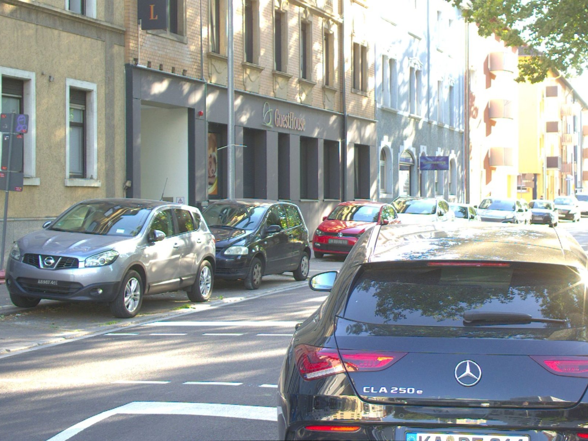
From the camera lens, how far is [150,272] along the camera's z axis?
57.8ft

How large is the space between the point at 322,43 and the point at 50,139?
1769cm

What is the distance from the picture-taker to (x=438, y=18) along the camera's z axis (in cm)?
5689

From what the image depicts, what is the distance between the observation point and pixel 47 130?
2395 centimetres

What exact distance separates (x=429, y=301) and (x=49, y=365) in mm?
7814

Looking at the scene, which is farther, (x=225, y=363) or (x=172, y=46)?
(x=172, y=46)

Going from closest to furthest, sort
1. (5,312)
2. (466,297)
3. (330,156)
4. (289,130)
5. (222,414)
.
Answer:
1. (466,297)
2. (222,414)
3. (5,312)
4. (289,130)
5. (330,156)

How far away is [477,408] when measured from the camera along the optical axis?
5.06m

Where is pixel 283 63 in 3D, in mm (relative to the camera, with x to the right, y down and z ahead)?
(-294, -4523, 36610)

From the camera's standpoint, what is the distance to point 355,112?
43.5 metres

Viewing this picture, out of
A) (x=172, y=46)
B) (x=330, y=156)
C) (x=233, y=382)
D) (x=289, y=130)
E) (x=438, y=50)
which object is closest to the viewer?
(x=233, y=382)

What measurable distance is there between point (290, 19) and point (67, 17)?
46.3ft

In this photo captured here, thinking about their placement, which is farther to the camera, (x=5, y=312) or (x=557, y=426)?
(x=5, y=312)

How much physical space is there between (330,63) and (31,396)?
31.5 meters

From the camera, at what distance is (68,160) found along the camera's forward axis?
24644 mm

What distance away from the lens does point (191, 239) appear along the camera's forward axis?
1888 cm

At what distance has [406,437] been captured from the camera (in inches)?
200

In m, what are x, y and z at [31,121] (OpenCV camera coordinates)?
(-4.56, -1.72, 21.92)

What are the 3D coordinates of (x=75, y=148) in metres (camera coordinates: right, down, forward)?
(-4.31, -1.42, 24.91)

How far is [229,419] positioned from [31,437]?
1.40 m

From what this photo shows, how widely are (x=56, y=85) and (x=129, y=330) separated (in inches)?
370

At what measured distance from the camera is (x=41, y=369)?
12.4m

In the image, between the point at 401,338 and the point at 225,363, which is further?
the point at 225,363
